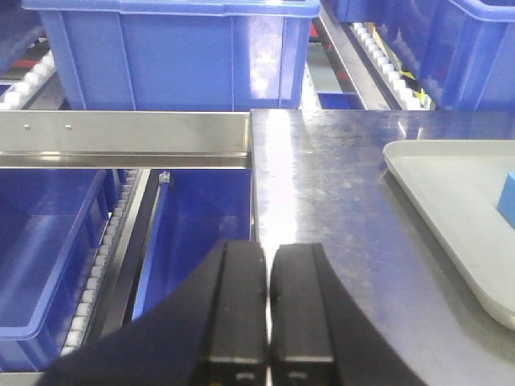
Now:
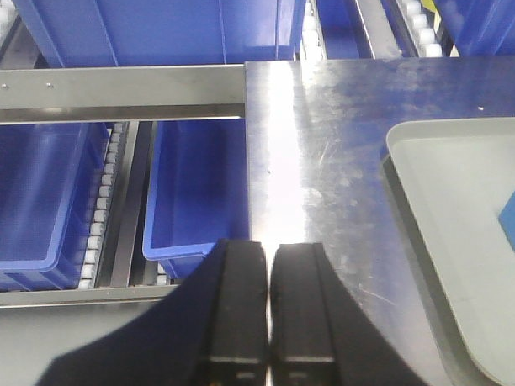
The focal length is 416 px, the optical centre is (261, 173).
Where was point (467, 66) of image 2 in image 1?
[452, 115]
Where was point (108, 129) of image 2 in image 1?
[109, 213]
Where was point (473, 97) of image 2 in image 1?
[461, 135]
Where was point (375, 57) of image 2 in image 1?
[368, 109]
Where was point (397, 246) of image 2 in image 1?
[401, 230]
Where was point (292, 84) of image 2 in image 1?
[294, 122]
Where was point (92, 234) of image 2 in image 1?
[77, 314]
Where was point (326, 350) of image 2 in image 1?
on the gripper
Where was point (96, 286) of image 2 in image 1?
hidden
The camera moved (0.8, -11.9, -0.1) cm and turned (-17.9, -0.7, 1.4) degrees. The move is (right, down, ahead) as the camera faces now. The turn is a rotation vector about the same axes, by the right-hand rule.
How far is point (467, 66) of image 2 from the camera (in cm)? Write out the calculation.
In image 1: (452, 115)
Lens distortion: small
With the camera's turn undone = (452, 115) rotated by (17.9, 0.7, -1.4) degrees = (475, -35)
Parallax in y = -35 − 66 = -101 px
Pixels from centre = -35 − 173 = -208 px
Depth = (focal length × move down − pixels from centre × move ahead) ÷ parallax = (416 × (-11.9) − (-208) × (-0.1)) ÷ (-101) = (-4950.4 − 20.8) ÷ (-101) = -4971.2 ÷ (-101) = 49.2 cm
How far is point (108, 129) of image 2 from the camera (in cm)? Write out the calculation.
In image 1: (109, 213)
Lens distortion: small
With the camera's turn undone = (109, 213) rotated by (17.9, 0.7, -1.4) degrees = (112, 85)
Parallax in y = 85 − 129 = -44 px
Pixels from centre = 85 − 173 = -88 px
Depth = (focal length × move down − pixels from centre × move ahead) ÷ parallax = (416 × (-11.9) − (-88) × (-0.1)) ÷ (-44) = (-4950.4 − 8.8) ÷ (-44) = -4959.2 ÷ (-44) = 112.7 cm
